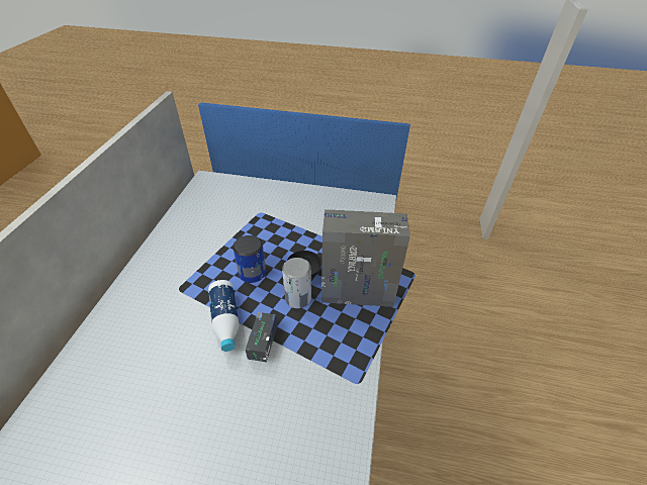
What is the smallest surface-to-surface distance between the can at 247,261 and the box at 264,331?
12.4 cm
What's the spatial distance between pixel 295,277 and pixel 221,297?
18.5 cm
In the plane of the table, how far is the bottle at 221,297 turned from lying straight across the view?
74°
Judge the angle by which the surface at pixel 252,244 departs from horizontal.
0°
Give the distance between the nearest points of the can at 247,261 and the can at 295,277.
8.3 cm
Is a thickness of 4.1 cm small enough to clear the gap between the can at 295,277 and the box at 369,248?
no
